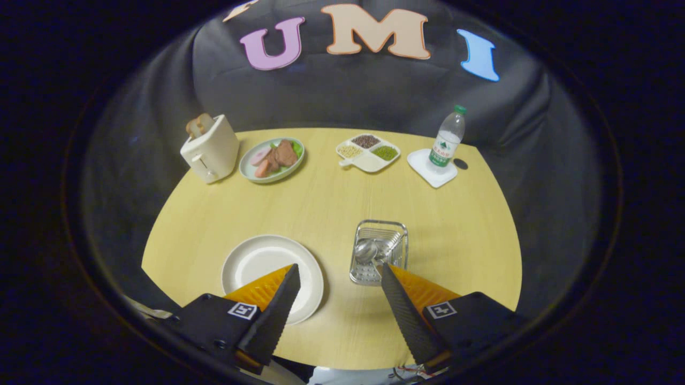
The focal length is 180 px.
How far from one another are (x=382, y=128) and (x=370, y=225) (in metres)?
0.49

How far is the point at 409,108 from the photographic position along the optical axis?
0.54 metres

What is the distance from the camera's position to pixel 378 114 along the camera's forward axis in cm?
59.2

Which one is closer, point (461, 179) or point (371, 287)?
point (371, 287)

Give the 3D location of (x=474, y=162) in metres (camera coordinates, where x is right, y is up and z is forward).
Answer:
(0.443, 0.147, 0.474)

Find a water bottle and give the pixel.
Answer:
(447, 140)

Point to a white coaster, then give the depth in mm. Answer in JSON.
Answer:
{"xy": [431, 170], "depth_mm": 439}

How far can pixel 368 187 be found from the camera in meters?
0.43

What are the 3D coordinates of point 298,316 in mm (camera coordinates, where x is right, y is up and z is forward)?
(-84, -240, 237)

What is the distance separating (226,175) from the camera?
461mm

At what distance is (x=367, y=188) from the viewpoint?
42.8cm

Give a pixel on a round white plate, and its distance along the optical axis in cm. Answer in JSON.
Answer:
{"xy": [261, 262], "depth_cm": 30.4}

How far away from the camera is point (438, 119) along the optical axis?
0.54 m

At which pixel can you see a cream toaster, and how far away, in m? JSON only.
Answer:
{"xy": [210, 149], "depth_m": 0.367}

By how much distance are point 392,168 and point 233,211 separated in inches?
17.80

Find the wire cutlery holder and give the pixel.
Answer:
(383,252)

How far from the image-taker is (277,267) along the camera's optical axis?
0.987 feet

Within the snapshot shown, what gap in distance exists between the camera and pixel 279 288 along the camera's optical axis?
0.10 m

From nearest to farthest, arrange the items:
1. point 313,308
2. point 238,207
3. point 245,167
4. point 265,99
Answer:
1. point 313,308
2. point 238,207
3. point 245,167
4. point 265,99

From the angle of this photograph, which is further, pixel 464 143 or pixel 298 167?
pixel 464 143

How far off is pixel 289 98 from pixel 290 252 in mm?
644

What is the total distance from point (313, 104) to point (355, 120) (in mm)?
184
